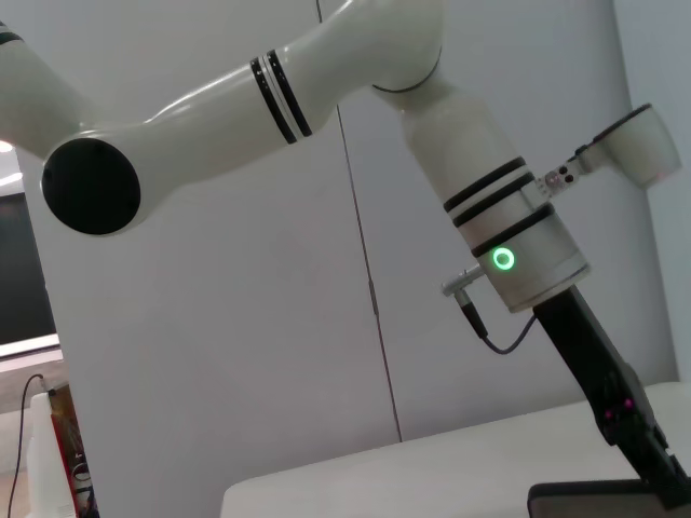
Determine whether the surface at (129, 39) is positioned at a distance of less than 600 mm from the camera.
No.

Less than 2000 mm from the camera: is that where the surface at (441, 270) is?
Yes.

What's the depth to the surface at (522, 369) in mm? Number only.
845

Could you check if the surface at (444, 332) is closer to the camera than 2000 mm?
Yes.

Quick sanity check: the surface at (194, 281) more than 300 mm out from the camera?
Yes.

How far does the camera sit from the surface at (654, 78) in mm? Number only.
758

